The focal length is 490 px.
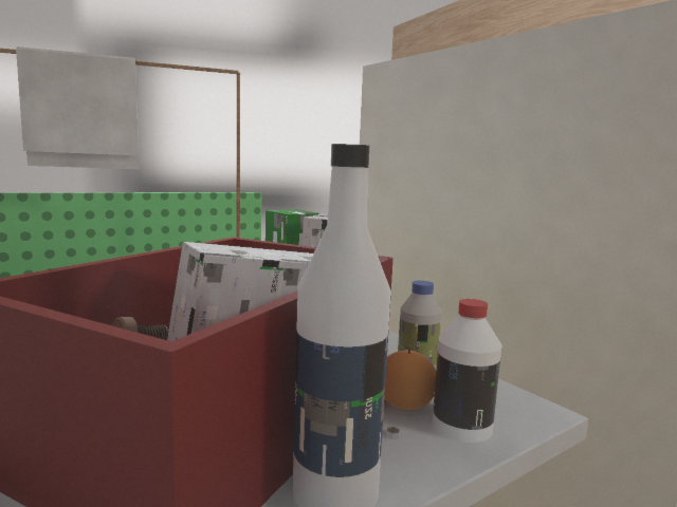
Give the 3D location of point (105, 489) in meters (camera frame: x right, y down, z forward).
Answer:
(-0.165, 0.168, 0.346)

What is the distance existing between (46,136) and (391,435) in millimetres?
683

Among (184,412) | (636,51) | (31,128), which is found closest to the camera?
(184,412)

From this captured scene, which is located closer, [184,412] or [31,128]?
[184,412]

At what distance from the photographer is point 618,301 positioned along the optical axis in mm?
865

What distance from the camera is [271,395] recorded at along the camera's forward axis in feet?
1.323

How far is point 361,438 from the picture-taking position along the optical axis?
15.26 inches

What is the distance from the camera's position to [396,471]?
464 mm

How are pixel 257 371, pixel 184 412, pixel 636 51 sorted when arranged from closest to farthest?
pixel 184 412 < pixel 257 371 < pixel 636 51

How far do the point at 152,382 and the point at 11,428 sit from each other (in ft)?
0.587

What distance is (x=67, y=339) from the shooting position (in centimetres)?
34.1

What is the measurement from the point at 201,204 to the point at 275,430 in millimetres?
827

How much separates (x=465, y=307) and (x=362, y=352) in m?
0.184

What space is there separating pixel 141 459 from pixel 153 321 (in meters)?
0.304

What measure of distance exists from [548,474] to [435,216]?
61.4 cm

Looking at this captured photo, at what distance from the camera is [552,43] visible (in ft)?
3.040

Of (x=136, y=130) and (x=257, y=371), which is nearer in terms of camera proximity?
(x=257, y=371)

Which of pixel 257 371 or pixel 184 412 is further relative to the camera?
pixel 257 371

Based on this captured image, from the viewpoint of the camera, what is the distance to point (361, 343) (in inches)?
14.62

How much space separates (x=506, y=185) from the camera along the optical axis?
1.032 meters

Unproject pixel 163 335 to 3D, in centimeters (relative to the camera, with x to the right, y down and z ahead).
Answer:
(-18.8, 8.8, 52.4)

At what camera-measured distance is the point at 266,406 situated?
0.398 meters

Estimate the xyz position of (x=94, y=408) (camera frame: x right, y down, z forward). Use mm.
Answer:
(-169, 107, 338)
